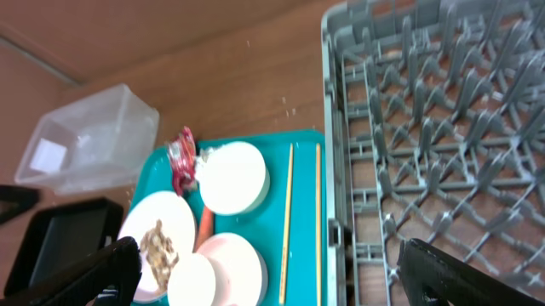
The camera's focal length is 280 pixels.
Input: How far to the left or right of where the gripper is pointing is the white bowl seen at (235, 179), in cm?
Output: left 5.7
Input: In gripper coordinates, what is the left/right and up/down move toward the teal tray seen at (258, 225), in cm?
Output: left 2.0; down 21.7
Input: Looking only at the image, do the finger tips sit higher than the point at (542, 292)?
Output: yes
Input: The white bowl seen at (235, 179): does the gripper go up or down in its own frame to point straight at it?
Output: down
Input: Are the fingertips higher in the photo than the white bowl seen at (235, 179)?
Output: no
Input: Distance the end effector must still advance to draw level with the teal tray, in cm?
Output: 27.7
